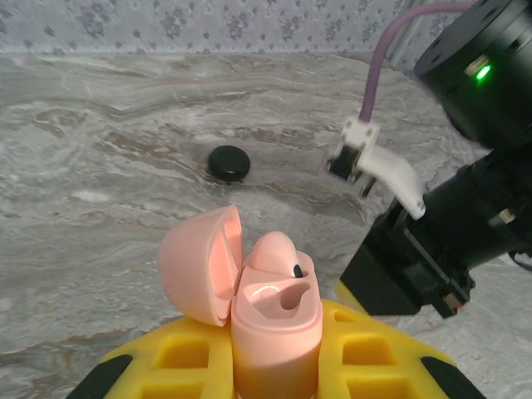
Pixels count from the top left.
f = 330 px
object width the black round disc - 48 millimetres.
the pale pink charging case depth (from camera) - 63 millimetres.
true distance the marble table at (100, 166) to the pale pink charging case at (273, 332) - 336 millimetres.
